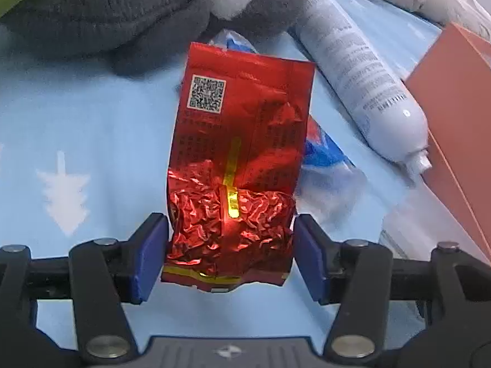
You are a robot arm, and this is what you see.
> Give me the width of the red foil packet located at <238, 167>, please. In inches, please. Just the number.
2.0
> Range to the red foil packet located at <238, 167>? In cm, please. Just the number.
16.0
